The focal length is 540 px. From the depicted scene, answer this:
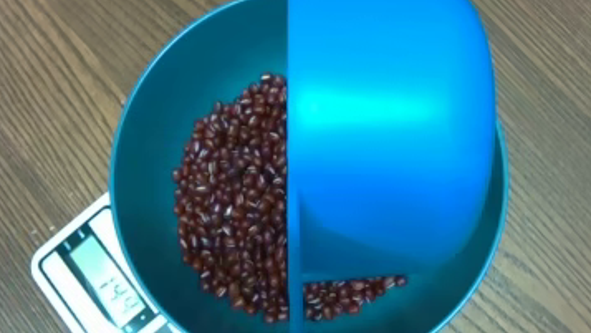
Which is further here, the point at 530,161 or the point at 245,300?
the point at 530,161

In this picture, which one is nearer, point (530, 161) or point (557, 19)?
point (530, 161)

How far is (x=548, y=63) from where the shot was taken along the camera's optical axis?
0.34 metres

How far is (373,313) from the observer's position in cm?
25.7

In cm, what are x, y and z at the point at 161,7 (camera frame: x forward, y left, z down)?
(35.9, 8.7, -10.2)

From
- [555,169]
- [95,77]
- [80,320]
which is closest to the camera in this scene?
[80,320]

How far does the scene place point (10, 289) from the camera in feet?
1.05

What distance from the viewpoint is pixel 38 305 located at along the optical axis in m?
0.32

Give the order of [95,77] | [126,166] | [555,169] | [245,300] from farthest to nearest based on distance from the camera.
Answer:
1. [95,77]
2. [555,169]
3. [245,300]
4. [126,166]

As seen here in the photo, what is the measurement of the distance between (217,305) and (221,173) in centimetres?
6.5

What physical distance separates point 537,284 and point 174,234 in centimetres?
21.3

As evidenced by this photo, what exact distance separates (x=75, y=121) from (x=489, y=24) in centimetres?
27.2

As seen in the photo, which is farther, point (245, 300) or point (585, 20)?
point (585, 20)

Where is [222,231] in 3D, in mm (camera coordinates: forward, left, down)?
(263, 35, 32)

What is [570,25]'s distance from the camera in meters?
0.35

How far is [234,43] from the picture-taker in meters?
0.26

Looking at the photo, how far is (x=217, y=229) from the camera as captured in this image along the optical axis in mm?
264

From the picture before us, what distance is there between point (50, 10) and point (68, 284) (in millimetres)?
179

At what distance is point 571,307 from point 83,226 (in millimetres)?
290

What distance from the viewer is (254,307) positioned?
0.853 feet

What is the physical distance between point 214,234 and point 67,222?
0.12m

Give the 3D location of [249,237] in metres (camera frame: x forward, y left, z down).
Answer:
(0.263, 0.023, 0.035)

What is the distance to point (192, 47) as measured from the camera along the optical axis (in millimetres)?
250
